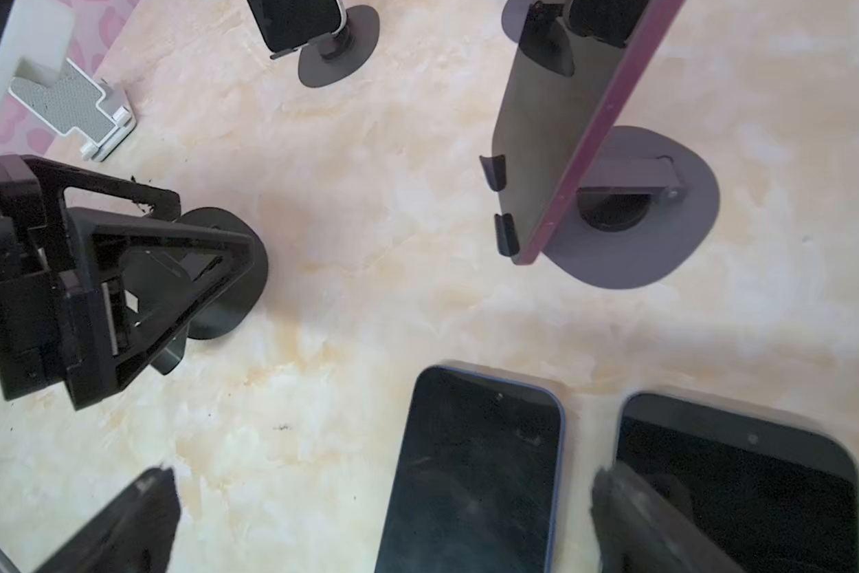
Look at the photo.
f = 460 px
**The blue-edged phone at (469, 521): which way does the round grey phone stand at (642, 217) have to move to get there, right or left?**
left

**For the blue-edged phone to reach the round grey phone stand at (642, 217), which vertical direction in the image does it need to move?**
up

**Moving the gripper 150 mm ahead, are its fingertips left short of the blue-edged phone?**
no

